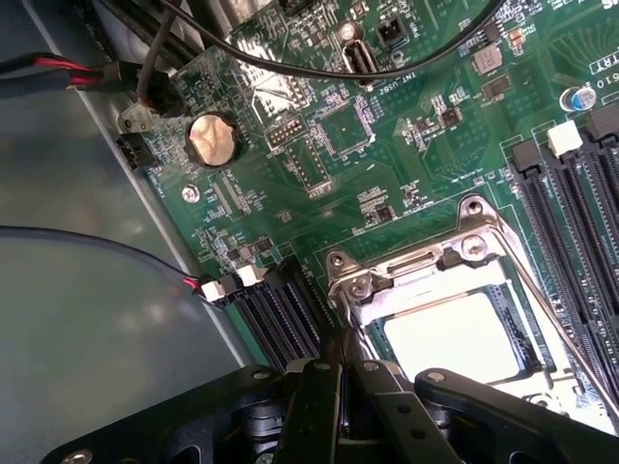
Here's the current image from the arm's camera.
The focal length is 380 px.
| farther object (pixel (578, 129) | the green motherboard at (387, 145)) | green motherboard at (387, 145) |
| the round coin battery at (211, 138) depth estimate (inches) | 6.0 |
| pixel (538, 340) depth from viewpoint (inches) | 5.7 |
